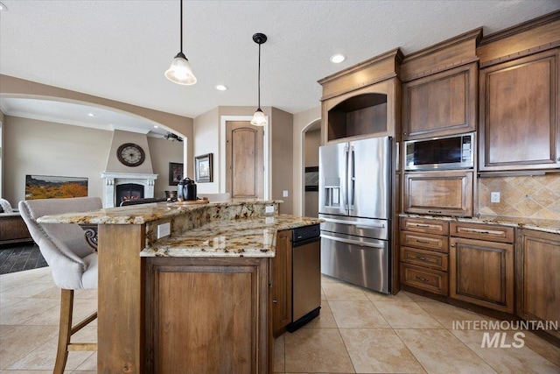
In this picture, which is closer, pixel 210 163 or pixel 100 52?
pixel 100 52

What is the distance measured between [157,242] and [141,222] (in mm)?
195

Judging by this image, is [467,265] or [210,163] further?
[210,163]

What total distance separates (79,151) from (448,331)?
8587 mm

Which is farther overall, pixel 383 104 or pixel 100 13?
pixel 383 104

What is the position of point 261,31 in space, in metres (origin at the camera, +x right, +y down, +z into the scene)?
(-0.18, -1.49, 2.21)

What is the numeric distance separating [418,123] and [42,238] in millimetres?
3252

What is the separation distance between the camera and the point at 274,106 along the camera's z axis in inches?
164

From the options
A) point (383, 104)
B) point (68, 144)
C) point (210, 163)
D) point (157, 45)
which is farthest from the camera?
point (68, 144)

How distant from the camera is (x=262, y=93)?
11.8 feet

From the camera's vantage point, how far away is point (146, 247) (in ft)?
3.65

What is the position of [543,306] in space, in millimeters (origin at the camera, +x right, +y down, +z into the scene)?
(2018, 910, 1754)

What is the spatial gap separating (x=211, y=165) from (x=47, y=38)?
2.54m

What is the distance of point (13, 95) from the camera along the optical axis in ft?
10.3

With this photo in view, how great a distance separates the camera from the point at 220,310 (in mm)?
1101

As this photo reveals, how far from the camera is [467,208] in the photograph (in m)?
2.24

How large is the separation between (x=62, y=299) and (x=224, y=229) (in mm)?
990

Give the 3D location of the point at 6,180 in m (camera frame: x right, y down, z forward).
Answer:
(-6.49, -0.15, 5.44)

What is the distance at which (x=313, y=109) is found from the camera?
4.25 m

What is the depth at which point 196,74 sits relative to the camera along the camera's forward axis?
3.06m

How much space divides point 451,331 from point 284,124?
12.2ft

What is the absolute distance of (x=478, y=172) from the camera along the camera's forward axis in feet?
7.48

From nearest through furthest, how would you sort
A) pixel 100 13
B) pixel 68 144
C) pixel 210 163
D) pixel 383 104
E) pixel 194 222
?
pixel 194 222 → pixel 100 13 → pixel 383 104 → pixel 210 163 → pixel 68 144
